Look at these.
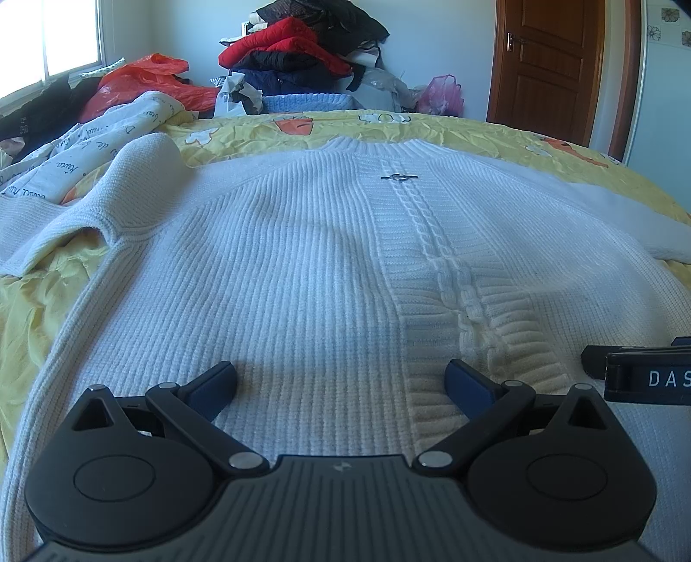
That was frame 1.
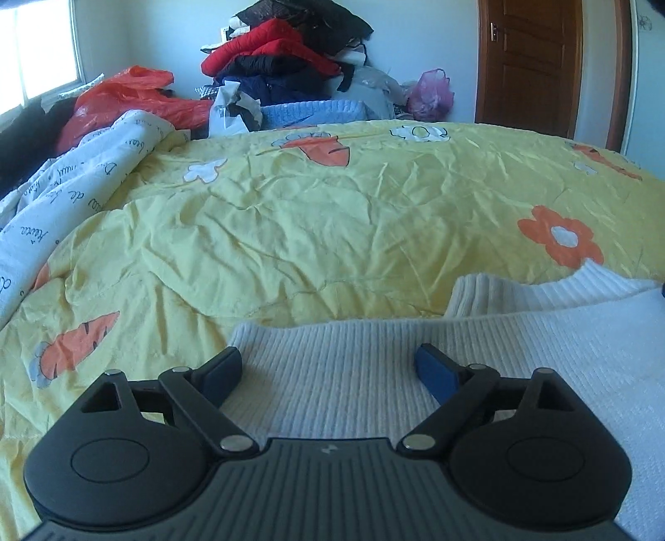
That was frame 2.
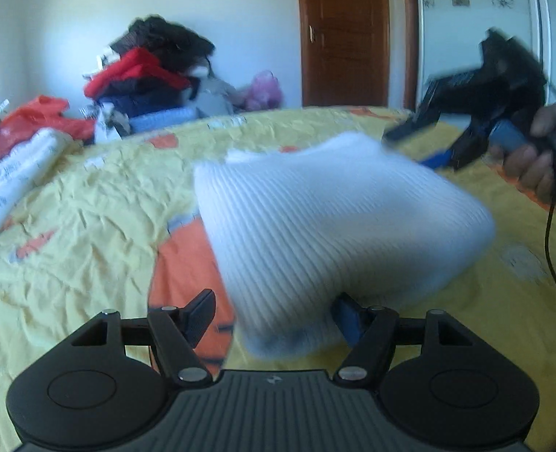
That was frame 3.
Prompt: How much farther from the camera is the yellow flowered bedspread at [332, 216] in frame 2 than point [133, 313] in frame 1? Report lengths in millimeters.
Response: 102

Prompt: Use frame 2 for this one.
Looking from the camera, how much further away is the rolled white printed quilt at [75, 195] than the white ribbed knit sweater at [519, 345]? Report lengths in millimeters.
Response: 130

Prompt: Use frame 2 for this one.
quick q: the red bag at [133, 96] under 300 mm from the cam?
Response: No.

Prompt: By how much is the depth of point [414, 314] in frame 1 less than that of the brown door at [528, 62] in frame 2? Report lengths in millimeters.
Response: 1293

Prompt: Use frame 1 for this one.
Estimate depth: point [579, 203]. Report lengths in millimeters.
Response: 289

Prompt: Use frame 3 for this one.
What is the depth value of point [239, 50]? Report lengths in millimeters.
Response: 1958

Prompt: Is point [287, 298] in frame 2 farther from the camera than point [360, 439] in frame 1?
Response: Yes.

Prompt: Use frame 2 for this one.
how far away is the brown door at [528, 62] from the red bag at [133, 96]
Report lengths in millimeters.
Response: 2373

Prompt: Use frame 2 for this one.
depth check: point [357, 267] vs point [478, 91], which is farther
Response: point [478, 91]

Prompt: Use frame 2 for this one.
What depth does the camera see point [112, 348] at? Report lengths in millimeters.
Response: 167

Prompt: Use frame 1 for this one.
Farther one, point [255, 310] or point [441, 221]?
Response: point [441, 221]

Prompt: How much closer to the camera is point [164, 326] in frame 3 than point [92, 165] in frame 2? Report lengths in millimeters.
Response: 234

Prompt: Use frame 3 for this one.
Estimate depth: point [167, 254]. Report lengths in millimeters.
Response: 248

